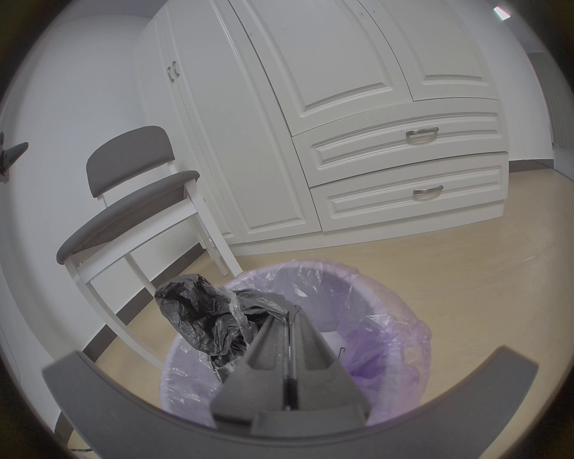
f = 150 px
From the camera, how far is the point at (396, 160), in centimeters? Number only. 38.6
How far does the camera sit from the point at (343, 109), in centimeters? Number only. 37.2
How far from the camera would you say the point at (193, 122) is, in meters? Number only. 0.542
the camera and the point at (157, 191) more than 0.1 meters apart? yep
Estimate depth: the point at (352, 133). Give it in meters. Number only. 0.398
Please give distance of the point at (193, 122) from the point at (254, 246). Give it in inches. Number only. 26.0
